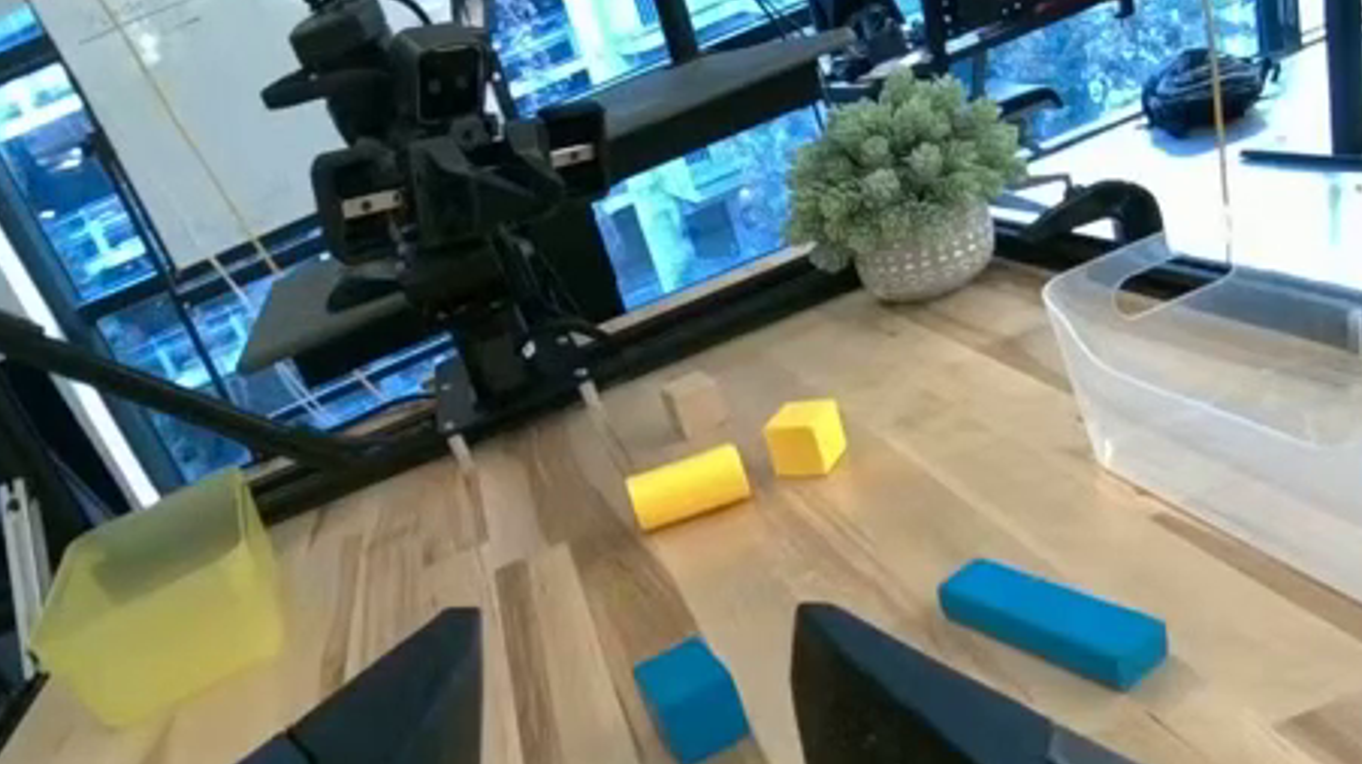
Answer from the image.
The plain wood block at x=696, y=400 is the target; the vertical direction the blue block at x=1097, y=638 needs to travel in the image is up.
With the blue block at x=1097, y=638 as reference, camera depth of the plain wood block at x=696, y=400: farther.
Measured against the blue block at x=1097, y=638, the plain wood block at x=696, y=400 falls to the left in the image.
